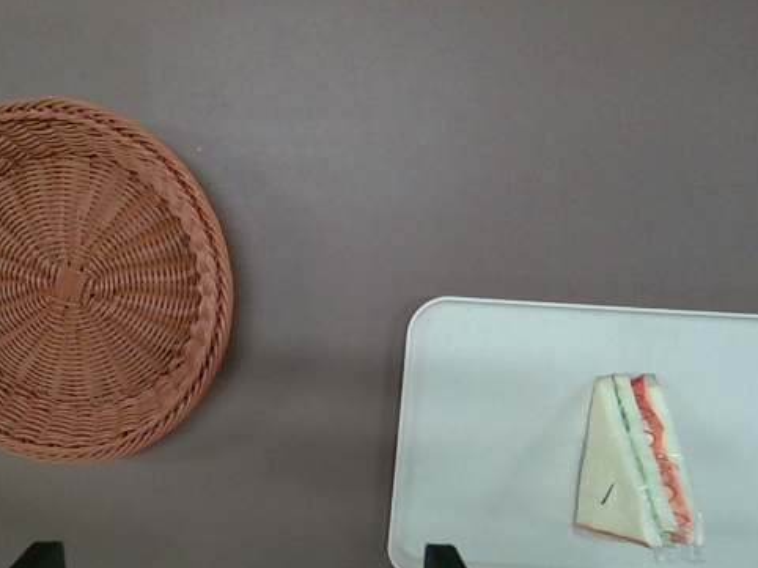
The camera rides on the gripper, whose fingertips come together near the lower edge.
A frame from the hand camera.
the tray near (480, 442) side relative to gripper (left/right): right
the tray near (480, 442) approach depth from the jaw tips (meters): 0.369
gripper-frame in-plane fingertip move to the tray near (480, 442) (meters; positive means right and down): [0.179, 0.089]
